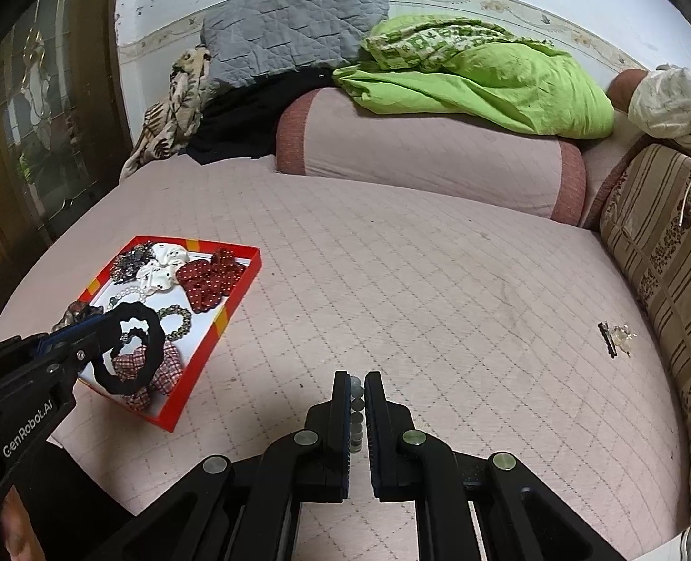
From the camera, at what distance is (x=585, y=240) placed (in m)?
0.514

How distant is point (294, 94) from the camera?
2.148 feet

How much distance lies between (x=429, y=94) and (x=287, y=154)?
0.369m

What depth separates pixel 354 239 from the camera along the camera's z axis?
46.0 centimetres

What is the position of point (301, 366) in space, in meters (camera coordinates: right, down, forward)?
(-0.046, 0.089, 0.293)

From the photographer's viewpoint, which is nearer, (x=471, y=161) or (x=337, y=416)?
(x=337, y=416)

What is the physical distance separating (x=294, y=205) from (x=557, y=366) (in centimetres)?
50.8

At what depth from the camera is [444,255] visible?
437mm

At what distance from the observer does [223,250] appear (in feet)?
1.255

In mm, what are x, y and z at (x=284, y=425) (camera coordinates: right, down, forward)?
(-57, 132, 241)

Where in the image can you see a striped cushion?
[680,280]

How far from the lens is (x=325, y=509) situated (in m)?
0.184

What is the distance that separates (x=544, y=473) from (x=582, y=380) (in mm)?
141

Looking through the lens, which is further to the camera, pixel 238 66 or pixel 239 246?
pixel 238 66

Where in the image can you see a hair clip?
(615, 339)

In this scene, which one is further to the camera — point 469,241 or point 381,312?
point 469,241

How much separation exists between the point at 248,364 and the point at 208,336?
53 millimetres

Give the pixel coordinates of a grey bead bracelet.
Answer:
(355, 410)

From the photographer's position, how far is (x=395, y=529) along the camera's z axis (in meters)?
0.171

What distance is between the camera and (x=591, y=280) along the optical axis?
1.329 ft
